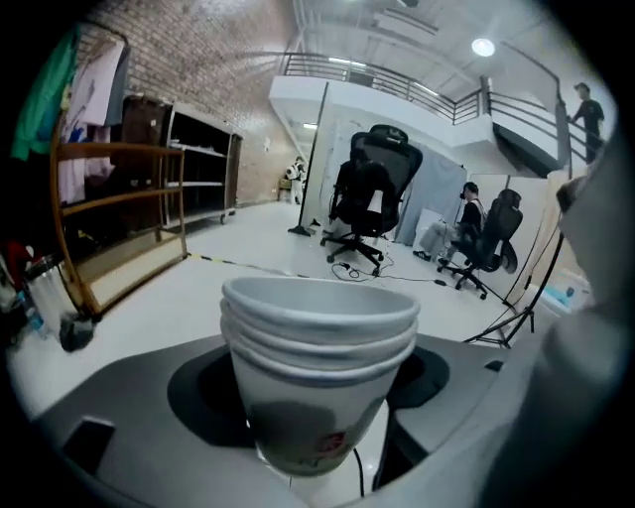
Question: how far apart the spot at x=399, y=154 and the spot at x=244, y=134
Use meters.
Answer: 2.52 m.

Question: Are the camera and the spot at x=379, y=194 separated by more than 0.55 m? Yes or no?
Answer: Yes.

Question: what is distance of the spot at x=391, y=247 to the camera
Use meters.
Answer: 2.09 m.

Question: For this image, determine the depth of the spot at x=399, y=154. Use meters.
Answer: 0.79 m.

